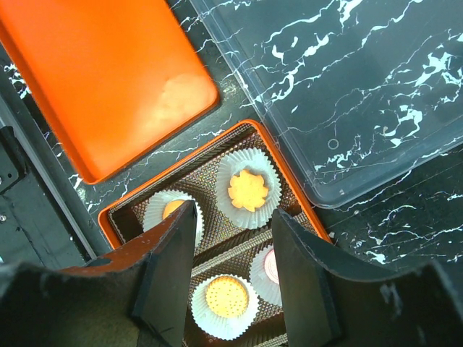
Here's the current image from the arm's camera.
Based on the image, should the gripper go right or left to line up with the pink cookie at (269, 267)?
right
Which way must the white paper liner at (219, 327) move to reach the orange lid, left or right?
left
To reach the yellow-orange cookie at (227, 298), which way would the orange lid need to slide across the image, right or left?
right
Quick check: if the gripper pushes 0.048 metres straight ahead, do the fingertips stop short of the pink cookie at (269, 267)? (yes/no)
no
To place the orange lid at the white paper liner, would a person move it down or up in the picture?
down
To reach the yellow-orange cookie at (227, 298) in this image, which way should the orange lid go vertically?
down
